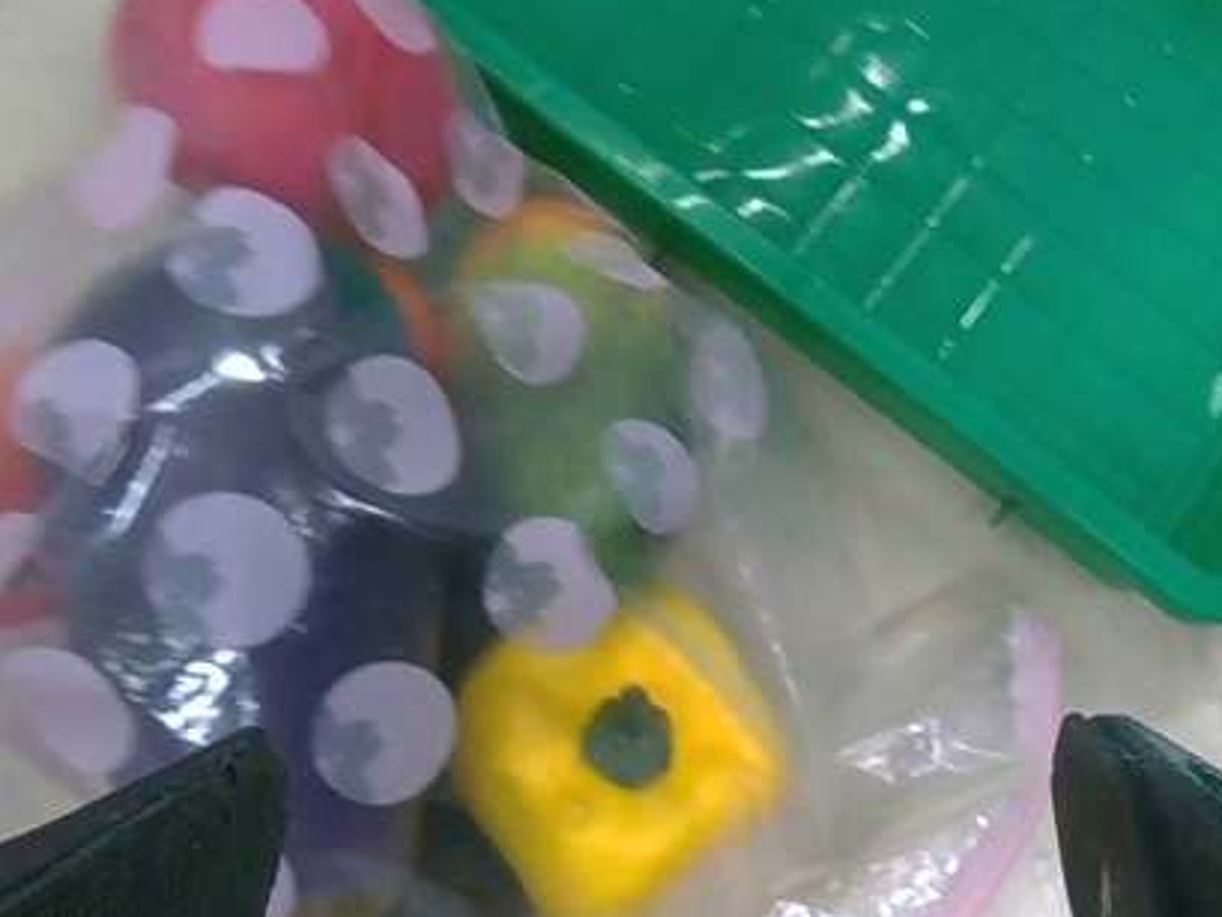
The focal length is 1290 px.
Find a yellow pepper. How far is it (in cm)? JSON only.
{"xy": [619, 745], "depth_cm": 27.4}
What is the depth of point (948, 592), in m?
0.38
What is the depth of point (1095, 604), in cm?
38.7
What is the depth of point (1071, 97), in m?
0.41
